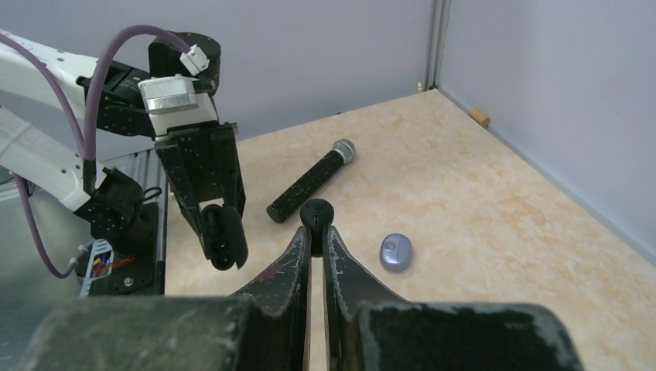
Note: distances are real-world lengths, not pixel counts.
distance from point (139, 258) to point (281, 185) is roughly 28.6 centimeters
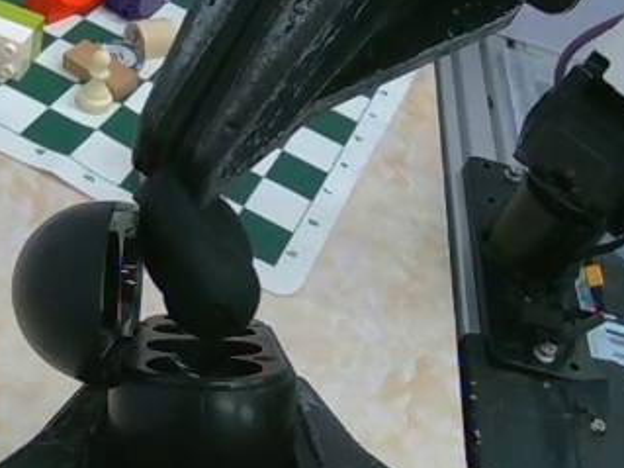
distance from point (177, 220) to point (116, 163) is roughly 45.3 centimeters
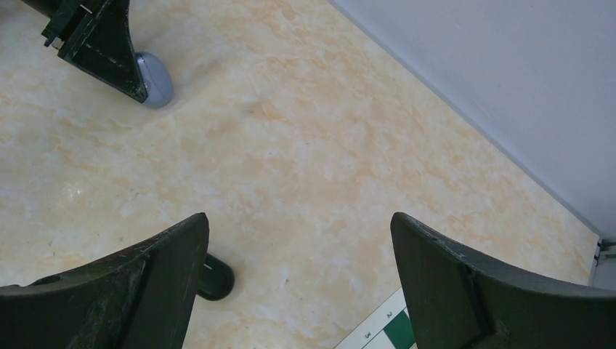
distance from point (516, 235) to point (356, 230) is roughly 27.2 centimeters
